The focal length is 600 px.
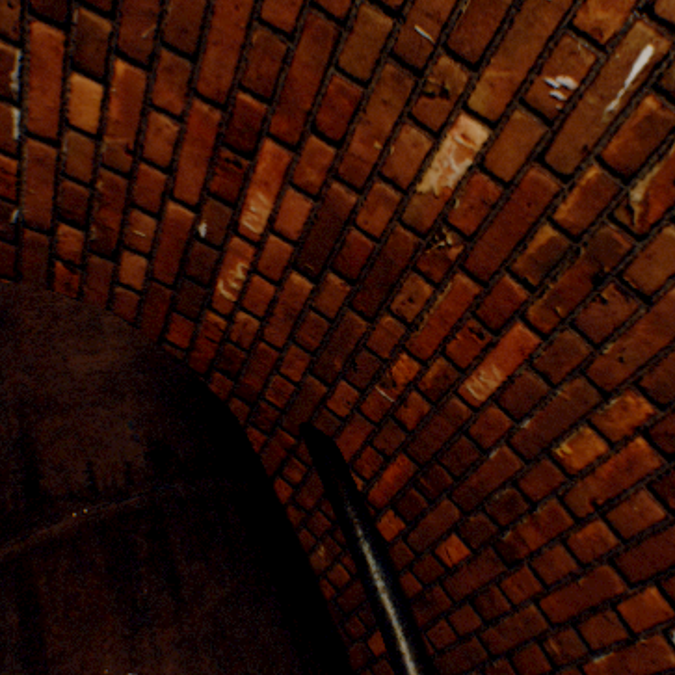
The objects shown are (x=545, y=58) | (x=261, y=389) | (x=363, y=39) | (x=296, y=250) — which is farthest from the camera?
(x=261, y=389)

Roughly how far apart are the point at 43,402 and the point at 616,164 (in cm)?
165

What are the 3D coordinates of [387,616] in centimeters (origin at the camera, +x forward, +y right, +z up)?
(169, 15, -79)

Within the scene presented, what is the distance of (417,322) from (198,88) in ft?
2.51

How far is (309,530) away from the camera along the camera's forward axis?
2.30 metres

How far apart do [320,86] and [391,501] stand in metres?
1.26

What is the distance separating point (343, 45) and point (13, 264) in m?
1.27

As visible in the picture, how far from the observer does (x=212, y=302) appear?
185 centimetres

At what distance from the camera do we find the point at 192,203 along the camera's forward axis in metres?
1.63

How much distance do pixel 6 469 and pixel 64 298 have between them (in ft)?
1.80

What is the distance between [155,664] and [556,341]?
4.01 feet

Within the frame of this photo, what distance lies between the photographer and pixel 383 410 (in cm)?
176

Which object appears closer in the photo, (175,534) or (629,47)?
(629,47)

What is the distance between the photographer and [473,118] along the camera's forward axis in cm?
120

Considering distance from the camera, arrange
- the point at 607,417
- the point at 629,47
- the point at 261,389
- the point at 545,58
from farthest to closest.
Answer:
the point at 261,389, the point at 607,417, the point at 545,58, the point at 629,47

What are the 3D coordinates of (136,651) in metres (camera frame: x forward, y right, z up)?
(1.49, -0.47, -0.75)

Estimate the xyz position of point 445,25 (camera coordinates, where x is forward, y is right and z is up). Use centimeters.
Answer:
(113, 21, 61)

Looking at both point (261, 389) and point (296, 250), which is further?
point (261, 389)

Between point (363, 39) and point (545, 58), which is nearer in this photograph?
point (545, 58)

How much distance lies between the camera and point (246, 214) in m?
1.60

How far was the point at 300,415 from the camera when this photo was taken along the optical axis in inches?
78.3

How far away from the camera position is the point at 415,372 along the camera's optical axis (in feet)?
5.33

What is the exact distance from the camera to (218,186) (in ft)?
5.17
